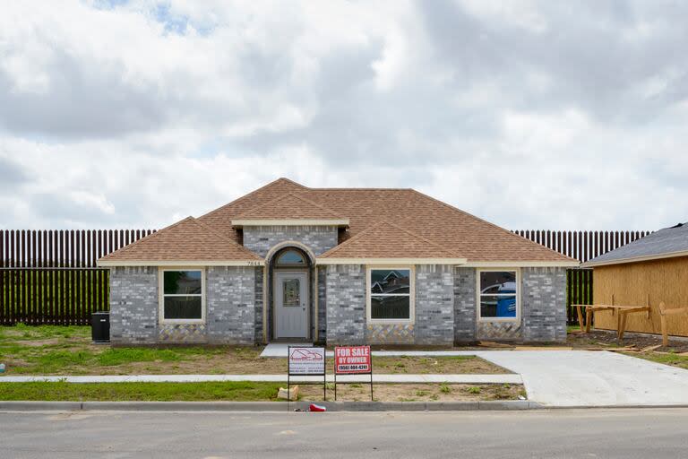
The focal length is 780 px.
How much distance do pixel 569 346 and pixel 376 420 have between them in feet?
46.5

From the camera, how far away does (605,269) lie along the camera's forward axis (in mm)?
31141

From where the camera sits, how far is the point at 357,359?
13664mm

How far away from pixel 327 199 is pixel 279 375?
1228cm

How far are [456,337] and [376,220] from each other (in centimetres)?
488

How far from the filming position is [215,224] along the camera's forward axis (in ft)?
84.9

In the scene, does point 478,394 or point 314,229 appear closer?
point 478,394

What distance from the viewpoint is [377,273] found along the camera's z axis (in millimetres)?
23156

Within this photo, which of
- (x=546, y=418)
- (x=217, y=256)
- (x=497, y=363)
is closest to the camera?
(x=546, y=418)

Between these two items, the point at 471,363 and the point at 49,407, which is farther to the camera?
the point at 471,363

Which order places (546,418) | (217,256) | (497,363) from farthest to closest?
(217,256) > (497,363) > (546,418)

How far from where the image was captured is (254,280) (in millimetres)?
23719

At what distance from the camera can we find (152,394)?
13.7 metres

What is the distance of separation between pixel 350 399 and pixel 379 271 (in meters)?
9.83

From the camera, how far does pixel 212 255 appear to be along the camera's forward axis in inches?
914

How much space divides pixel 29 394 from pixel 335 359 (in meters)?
5.41

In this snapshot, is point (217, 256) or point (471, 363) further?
point (217, 256)

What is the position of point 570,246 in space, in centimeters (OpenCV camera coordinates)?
(979, 76, 3391)

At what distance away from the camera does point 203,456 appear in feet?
30.0

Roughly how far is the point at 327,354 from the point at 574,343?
30.0 ft

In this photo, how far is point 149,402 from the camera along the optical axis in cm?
1308

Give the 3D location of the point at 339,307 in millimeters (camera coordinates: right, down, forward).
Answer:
(-117, 2280, 22797)

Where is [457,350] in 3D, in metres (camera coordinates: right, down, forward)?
(3.20, 3.43, 22.14)
